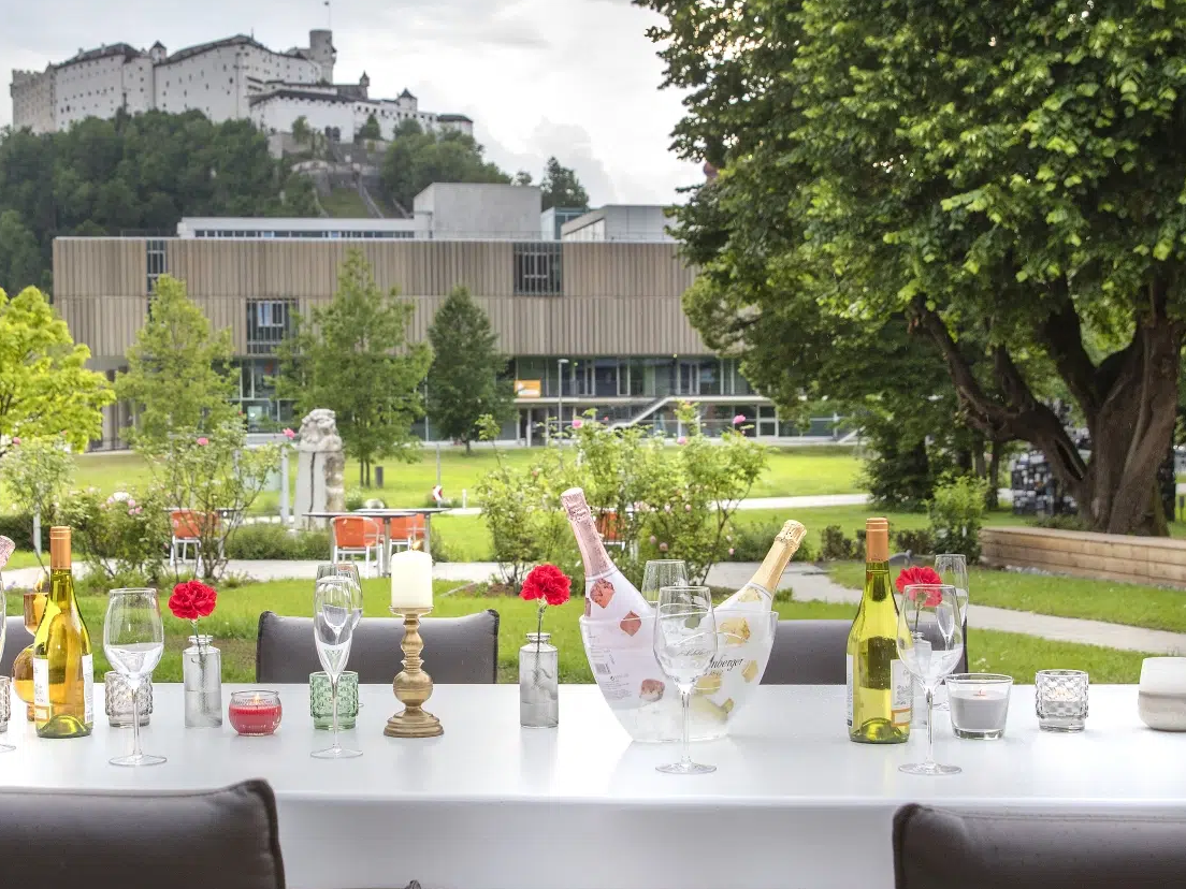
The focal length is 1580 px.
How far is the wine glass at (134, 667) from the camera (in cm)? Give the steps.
Endpoints: (133, 588), (134, 767)
Real span ≈ 20.4 cm
Span in the image = √((134 - 133)² + (767 - 588)²) = 179 px
Distance = focal length · real span / span in the image = 1580 · 20.4 / 179 = 180.1 cm
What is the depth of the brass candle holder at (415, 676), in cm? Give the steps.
Endpoints: (406, 614), (432, 737)
Real span ≈ 15.1 cm
Span in the image = √((432 - 406)² + (737 - 614)²) = 126 px
Distance = focal length · real span / span in the image = 1580 · 15.1 / 126 = 189.3 cm
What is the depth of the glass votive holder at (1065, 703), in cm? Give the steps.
Endpoints: (1062, 669), (1062, 731)
Real span ≈ 7.5 cm
Span in the image = 731 - 669 = 62 px
Distance = focal length · real span / span in the image = 1580 · 7.5 / 62 = 191.1 cm
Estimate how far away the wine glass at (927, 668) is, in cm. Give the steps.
Endpoints: (927, 568), (930, 774)
Real span ≈ 24.1 cm
Span in the image = √((930 - 927)² + (774 - 568)²) = 206 px
Distance = focal length · real span / span in the image = 1580 · 24.1 / 206 = 184.8 cm
